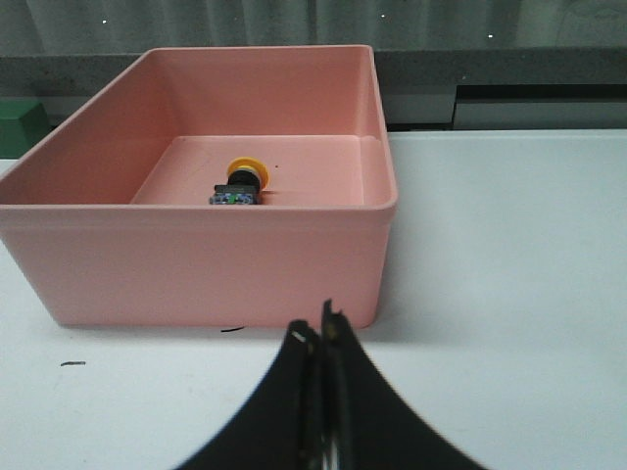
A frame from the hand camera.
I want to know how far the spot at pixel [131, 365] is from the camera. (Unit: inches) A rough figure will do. I'd estimate 12 in.
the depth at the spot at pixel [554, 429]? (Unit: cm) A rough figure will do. It's 26 cm away.
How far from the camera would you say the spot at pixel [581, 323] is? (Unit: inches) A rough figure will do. It's about 13 in away.
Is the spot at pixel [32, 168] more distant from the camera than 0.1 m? yes
